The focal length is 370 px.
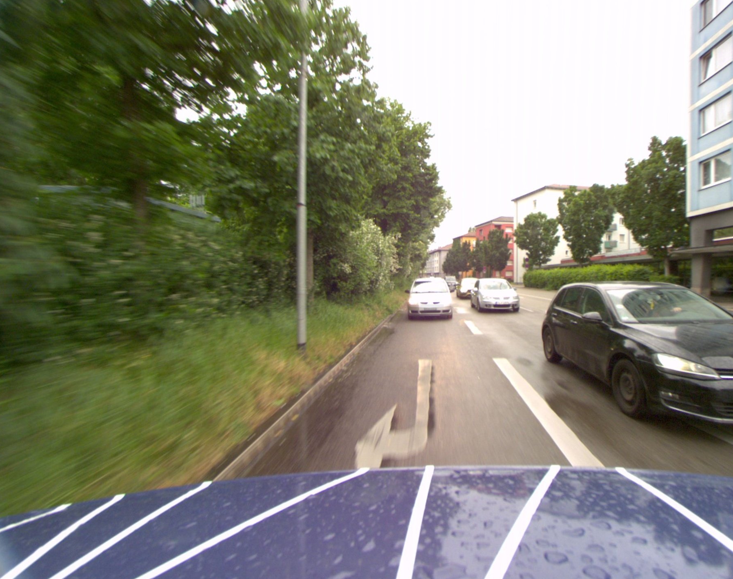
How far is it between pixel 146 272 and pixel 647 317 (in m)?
6.78

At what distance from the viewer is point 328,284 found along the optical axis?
43.3 ft

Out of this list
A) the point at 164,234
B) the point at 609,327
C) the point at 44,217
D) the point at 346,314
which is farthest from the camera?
the point at 346,314

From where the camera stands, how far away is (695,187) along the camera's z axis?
54.8 feet

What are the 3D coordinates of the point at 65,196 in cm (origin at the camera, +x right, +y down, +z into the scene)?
(-344, -110, 504)

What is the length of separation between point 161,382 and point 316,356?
8.17 feet

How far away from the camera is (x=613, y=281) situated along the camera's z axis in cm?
2491

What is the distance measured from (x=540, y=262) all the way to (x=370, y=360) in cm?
4643

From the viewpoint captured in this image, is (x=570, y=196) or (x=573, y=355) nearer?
(x=573, y=355)

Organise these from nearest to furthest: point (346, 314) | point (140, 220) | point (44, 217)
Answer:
point (44, 217)
point (140, 220)
point (346, 314)

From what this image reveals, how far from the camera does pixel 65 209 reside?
14.6ft

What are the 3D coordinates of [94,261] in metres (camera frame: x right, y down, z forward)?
(-3.06, -0.33, 4.93)

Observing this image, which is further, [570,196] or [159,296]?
[570,196]

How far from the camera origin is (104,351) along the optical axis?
16.2 feet

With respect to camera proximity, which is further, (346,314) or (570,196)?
(570,196)

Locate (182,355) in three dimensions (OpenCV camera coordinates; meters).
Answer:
(-2.11, 0.78, 4.89)

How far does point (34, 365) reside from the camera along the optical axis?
395 cm

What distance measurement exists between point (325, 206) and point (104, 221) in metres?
4.08

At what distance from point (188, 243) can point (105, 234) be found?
197cm

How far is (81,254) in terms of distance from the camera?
4.51m

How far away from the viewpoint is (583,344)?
461cm

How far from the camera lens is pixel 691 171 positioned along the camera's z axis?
55.7 ft

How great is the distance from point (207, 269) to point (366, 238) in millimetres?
9051
